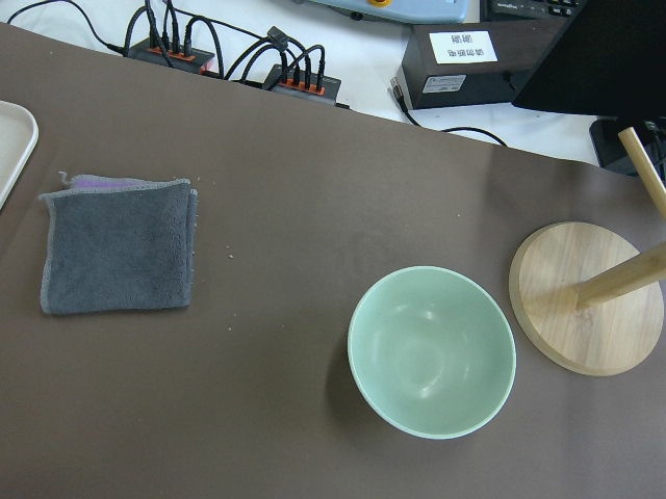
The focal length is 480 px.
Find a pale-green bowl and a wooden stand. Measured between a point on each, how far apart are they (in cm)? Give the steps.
Pale-green bowl: pixel (431, 347), depth ≈ 42.2 cm
Wooden stand: pixel (584, 290), depth ≈ 44.4 cm
Gap in the image plane ≈ 15.4 cm
Depth gap = 44.4 - 42.2 = 2.2 cm
Total distance = √(gap in the image plane² + depth gap²) = √(15.4² + 2.2²) = 15.6 cm
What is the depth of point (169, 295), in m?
0.416
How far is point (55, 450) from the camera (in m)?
0.377
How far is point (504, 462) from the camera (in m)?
0.406
